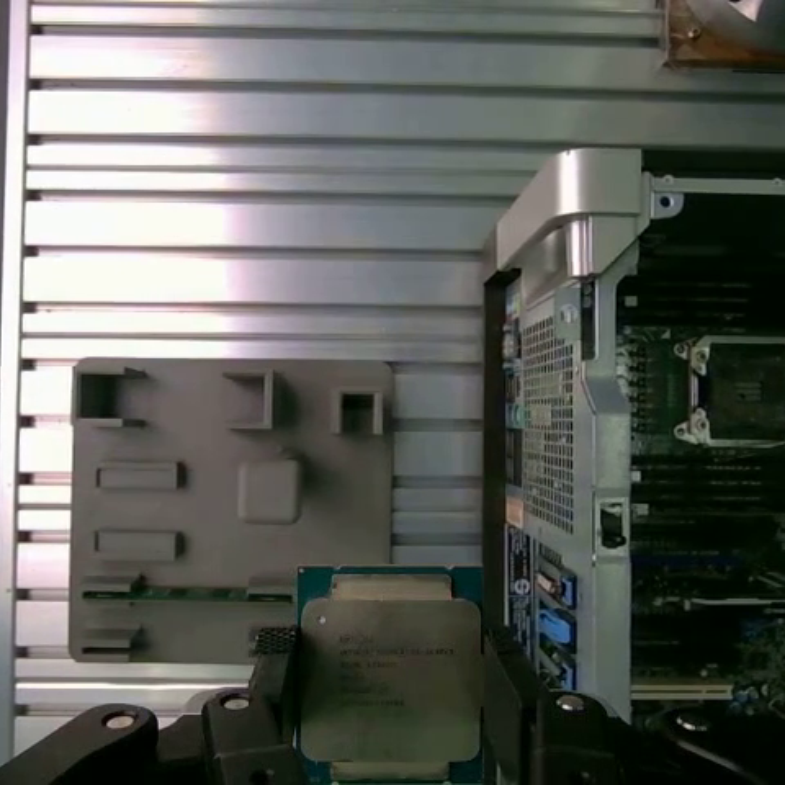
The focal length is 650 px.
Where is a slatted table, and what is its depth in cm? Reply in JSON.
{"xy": [241, 246], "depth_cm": 45.6}
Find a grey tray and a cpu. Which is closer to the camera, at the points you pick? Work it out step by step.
Grey tray: pixel (159, 542), depth ≈ 43.1 cm
Cpu: pixel (390, 671), depth ≈ 15.1 cm
Depths: 15.1 < 43.1
Closer: cpu
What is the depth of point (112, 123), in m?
0.46
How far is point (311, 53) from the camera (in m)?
0.46
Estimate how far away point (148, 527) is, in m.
0.44
